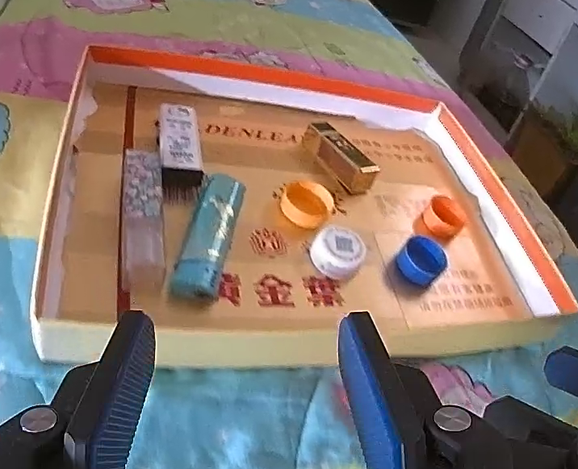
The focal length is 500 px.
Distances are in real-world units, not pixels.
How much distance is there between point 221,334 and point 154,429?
4.9 centimetres

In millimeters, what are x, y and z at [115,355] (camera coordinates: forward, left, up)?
(98, 36, -26)

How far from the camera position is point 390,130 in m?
0.415

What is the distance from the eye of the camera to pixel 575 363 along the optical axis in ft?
0.604

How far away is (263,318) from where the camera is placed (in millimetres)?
241

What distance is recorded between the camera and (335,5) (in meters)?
0.654

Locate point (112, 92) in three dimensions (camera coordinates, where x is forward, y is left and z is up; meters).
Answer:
(0.334, 0.127, 0.102)

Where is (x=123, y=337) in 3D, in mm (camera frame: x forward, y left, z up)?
(106, 37, -24)

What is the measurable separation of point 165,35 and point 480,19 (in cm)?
189.4

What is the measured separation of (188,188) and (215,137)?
63 millimetres

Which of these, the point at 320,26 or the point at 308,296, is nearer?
the point at 308,296

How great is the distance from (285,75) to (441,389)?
0.251 m

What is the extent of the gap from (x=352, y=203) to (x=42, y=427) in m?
0.266

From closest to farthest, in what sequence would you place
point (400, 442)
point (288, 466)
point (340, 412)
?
point (400, 442), point (288, 466), point (340, 412)

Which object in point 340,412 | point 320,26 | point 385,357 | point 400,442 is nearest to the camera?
point 400,442

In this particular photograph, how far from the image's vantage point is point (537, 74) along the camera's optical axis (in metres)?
1.494

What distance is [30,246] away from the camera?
8.72 inches

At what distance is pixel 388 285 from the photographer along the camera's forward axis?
0.284 metres

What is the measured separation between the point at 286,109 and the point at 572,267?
0.893 feet

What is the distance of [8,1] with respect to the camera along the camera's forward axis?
16.69 inches

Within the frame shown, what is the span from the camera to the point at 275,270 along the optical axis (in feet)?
0.868

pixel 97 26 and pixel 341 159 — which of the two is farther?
pixel 97 26

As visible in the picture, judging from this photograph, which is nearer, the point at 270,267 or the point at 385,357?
the point at 385,357
